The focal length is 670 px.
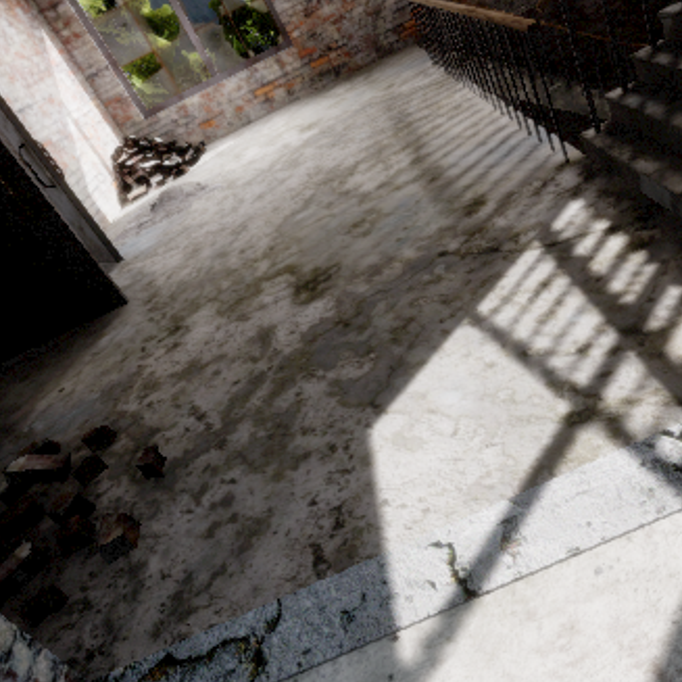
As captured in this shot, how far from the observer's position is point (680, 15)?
3.34 m

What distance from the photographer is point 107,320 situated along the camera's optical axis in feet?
18.7

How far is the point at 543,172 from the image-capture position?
404cm

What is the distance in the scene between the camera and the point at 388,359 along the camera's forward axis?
3.07 metres

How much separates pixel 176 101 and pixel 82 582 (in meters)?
9.66

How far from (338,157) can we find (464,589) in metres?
5.48

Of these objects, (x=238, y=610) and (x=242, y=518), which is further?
(x=242, y=518)

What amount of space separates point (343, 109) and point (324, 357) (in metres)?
6.06

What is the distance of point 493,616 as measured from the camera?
1717 mm

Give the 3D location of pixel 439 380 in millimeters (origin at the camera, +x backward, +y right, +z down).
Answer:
(-2737, 417, 168)

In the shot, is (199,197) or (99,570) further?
(199,197)

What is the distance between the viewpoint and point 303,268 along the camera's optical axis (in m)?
4.60

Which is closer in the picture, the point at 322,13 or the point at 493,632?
the point at 493,632

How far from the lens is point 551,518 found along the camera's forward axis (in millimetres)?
1869

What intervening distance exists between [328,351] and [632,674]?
2259mm

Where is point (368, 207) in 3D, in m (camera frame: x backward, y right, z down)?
(-5.03, 0.23, -0.98)

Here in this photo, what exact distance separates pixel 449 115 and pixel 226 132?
5931mm

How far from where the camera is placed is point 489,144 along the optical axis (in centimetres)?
494

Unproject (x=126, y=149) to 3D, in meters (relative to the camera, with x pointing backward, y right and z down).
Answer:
(-10.84, -3.12, -2.84)

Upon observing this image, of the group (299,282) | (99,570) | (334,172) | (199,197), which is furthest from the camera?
(199,197)

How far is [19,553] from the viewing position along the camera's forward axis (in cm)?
303

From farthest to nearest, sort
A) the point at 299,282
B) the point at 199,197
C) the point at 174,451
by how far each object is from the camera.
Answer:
the point at 199,197 → the point at 299,282 → the point at 174,451

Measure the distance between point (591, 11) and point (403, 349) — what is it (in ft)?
32.2
